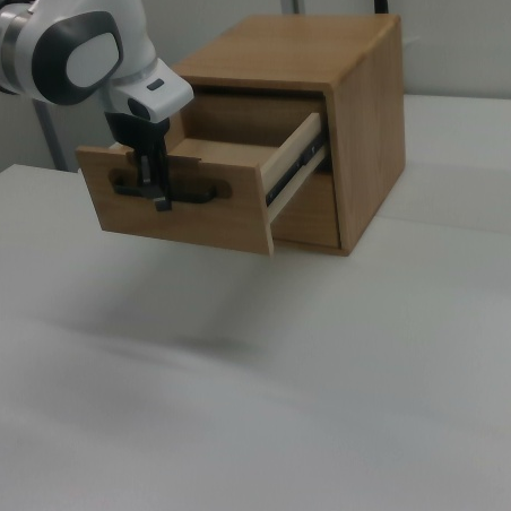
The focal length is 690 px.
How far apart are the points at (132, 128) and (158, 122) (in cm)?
3.3
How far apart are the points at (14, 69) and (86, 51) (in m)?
0.075
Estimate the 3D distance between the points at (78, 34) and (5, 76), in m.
0.092
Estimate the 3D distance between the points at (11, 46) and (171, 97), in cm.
17.7
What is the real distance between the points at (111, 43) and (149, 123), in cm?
13.6
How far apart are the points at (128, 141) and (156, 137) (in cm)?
3.5
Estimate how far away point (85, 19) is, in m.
0.700
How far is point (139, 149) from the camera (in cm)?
86.0
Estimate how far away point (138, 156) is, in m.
0.866
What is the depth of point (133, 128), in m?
0.838
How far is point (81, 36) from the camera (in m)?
0.691
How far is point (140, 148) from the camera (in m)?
0.859
